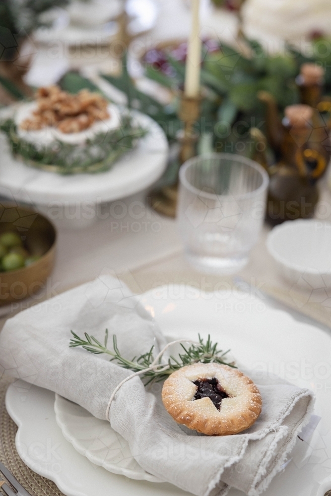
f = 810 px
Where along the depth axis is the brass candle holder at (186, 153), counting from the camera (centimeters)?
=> 83.7
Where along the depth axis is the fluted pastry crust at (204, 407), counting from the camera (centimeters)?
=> 49.9
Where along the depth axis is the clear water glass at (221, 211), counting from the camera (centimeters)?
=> 70.8
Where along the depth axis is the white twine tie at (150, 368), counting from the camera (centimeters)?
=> 53.4
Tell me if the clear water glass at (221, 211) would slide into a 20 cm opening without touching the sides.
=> yes
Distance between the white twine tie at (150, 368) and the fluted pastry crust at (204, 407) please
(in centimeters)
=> 5.3
